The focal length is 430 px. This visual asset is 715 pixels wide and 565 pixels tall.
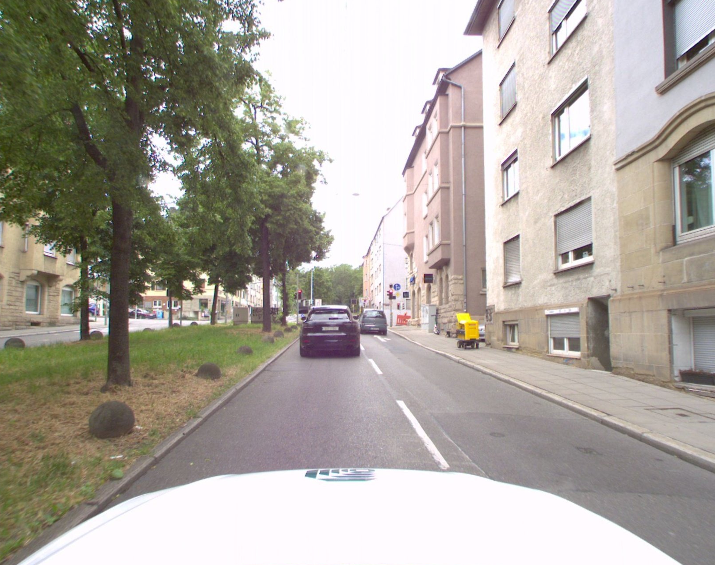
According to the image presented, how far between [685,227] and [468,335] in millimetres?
9420

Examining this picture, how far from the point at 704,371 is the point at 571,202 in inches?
226

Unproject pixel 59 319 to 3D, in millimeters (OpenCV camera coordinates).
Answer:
(-19986, 2453, 27529)

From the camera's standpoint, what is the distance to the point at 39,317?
84.1ft

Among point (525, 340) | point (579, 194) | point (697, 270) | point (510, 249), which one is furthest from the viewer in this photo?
point (510, 249)

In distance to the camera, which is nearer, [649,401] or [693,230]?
[649,401]

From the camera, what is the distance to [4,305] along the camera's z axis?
22868 millimetres

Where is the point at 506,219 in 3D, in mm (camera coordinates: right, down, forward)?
(5618, -2318, 16832)

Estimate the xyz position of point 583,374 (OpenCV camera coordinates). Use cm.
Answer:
(508, 208, 991)

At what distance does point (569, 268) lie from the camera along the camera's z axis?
12276mm

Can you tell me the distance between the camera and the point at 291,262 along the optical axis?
2760cm

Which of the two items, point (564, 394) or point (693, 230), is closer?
point (564, 394)

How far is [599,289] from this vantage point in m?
10.8

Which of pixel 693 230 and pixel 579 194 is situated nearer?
pixel 693 230

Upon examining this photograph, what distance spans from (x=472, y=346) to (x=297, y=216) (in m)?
10.4

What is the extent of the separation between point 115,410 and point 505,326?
48.2ft

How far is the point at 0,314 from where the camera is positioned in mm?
22542

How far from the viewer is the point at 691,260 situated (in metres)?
8.20

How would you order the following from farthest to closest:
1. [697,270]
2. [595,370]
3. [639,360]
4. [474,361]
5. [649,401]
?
[474,361]
[595,370]
[639,360]
[697,270]
[649,401]

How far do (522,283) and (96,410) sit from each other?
13.8m

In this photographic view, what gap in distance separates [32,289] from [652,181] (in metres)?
31.6

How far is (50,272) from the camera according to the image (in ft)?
84.3

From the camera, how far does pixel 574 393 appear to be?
26.6ft
